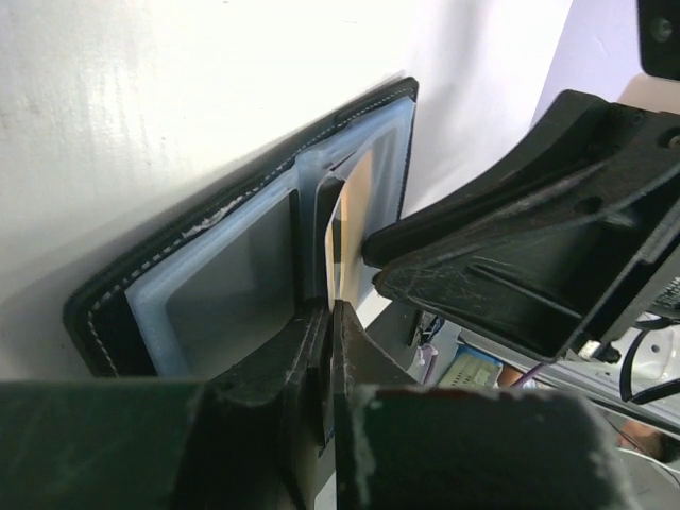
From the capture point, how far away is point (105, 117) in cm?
7.9

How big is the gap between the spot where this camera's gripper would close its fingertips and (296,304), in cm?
1.5

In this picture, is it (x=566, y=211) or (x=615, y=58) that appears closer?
(x=566, y=211)

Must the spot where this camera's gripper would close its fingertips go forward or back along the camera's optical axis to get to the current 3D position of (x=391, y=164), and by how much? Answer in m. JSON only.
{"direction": "forward", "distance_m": 0.028}

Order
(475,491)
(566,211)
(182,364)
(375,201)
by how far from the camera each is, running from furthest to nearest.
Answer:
(375,201) > (566,211) > (182,364) > (475,491)

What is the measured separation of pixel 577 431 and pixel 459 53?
243mm

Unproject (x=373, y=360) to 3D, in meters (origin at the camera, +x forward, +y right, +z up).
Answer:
(0.087, 0.006, -0.021)

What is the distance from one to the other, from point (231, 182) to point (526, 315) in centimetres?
13.1

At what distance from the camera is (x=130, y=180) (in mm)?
88

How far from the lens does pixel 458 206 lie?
0.586 ft

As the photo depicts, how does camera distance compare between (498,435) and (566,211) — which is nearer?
(498,435)

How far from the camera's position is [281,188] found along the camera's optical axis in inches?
4.84

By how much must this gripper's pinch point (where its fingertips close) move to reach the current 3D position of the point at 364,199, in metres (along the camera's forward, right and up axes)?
(0.016, 0.013, 0.040)

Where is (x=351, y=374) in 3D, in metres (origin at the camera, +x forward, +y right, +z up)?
(0.079, 0.001, -0.022)

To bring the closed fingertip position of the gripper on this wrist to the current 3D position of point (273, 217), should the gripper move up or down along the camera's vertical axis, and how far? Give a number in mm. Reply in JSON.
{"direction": "up", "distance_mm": 29}

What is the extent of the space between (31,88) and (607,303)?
19.2 centimetres

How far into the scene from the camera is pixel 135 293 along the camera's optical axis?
0.294ft

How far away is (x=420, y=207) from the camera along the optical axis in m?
0.27

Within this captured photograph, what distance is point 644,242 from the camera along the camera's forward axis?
0.480 ft

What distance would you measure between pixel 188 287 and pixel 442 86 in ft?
0.61

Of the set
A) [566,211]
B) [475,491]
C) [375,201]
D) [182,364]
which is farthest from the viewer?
[375,201]

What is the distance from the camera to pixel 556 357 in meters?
0.17

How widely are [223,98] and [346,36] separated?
0.06m

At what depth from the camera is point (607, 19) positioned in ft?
1.70

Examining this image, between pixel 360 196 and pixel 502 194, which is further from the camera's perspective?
pixel 502 194

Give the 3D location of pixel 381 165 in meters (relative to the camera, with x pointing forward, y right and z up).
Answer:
(0.170, 0.015, 0.038)

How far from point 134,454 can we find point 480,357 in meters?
0.92
